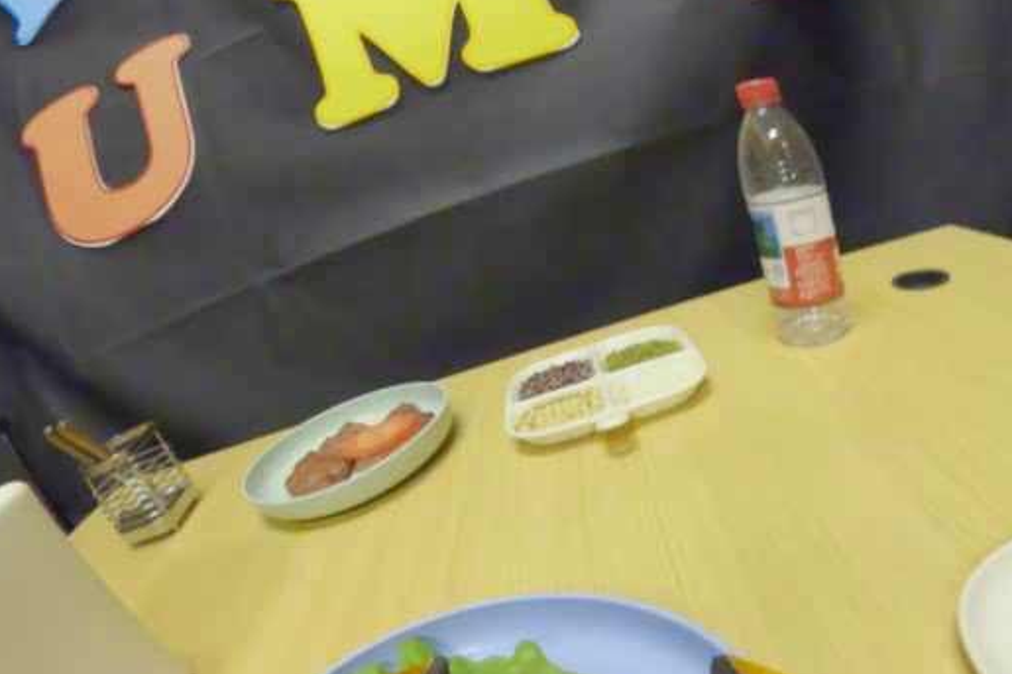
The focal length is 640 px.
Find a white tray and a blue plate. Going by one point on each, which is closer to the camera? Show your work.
White tray: pixel (643, 388), depth ~ 49.4 cm
Blue plate: pixel (608, 637), depth ~ 23.2 cm
Depths: 23.2 < 49.4
Closer: blue plate
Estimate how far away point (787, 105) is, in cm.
74.3
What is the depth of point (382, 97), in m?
0.70
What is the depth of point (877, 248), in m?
0.71
